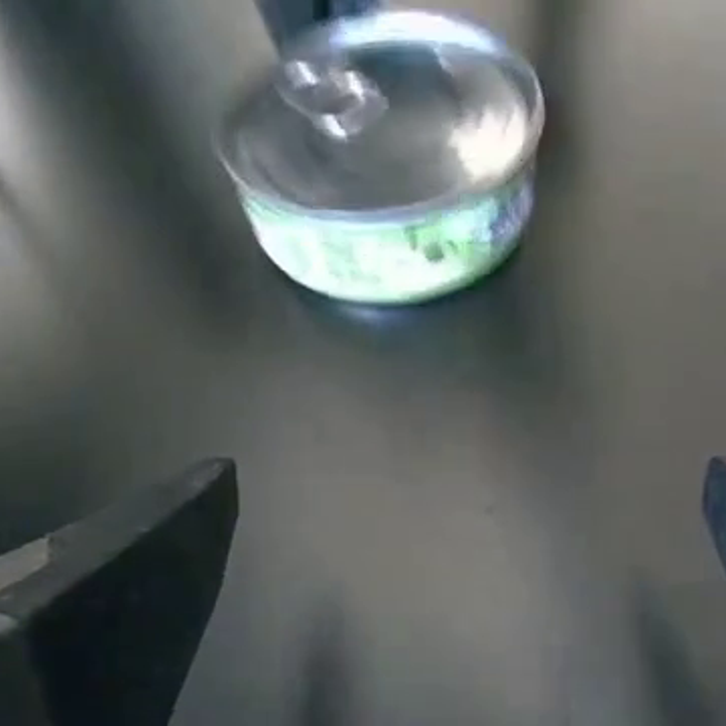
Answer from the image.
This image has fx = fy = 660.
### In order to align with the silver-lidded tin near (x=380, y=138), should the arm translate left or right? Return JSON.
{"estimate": "left"}

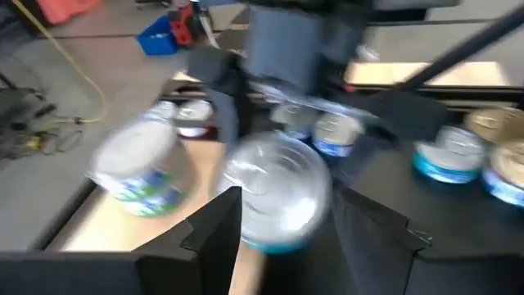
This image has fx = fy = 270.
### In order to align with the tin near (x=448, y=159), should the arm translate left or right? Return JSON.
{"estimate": "right"}

